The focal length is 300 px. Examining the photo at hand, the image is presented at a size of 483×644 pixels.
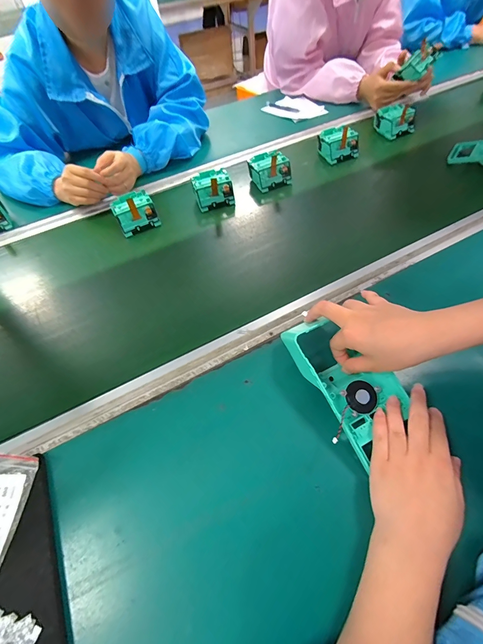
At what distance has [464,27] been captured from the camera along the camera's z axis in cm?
96.0

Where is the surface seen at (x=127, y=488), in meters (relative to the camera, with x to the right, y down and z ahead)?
(-0.121, 0.177, 0.314)

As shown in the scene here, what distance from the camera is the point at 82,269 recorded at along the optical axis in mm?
522

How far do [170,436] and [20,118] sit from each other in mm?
762

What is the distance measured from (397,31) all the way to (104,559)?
4.381 feet

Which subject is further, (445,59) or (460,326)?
(445,59)

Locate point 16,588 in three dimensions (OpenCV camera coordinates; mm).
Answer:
(-205, 243, 271)

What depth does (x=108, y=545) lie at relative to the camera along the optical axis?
0.286m

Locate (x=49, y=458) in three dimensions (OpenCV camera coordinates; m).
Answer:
(-0.218, 0.155, 0.337)

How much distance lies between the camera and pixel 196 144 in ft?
2.369

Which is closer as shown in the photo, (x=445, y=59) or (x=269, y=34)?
(x=269, y=34)

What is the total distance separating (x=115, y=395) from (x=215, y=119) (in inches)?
36.28

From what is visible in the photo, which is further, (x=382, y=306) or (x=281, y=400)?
(x=281, y=400)

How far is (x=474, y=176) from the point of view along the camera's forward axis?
0.618 meters

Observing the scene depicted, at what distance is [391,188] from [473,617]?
0.693 meters

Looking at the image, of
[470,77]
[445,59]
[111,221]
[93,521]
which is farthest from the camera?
[445,59]

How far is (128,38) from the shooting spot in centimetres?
63.0

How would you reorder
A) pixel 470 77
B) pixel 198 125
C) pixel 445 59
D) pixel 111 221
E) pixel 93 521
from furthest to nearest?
pixel 445 59 → pixel 470 77 → pixel 198 125 → pixel 111 221 → pixel 93 521

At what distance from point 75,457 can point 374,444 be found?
0.324m

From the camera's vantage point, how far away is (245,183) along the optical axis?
2.255ft

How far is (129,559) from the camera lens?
28.0 cm

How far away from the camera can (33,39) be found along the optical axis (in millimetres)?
596

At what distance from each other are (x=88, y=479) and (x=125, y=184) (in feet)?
1.800
